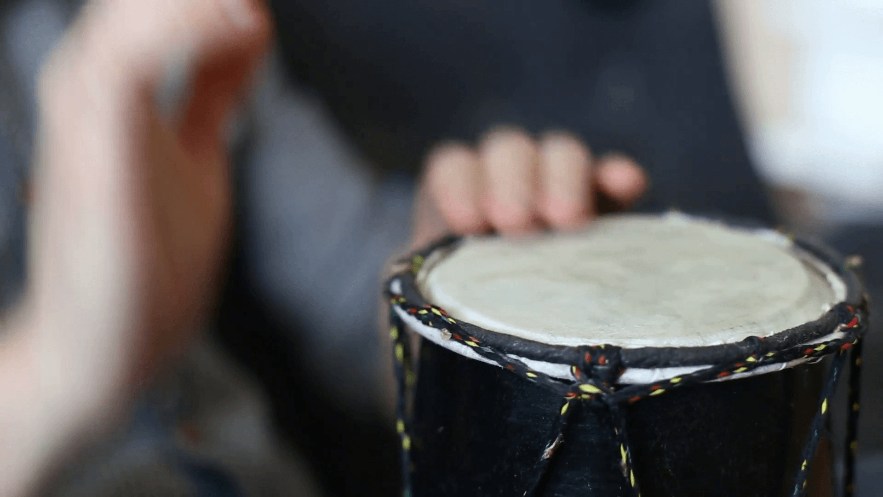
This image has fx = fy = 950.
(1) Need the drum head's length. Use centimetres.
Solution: Along its longest axis, the drum head measures 13.2cm.
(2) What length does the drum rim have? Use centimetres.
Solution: The overall length of the drum rim works out to 13.1cm.
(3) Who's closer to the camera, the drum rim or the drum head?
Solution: Comparing the drum rim with the drum head, the nearer to the camera is the drum rim.
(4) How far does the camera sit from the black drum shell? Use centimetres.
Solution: The distance from the camera to the black drum shell is 26.6cm.
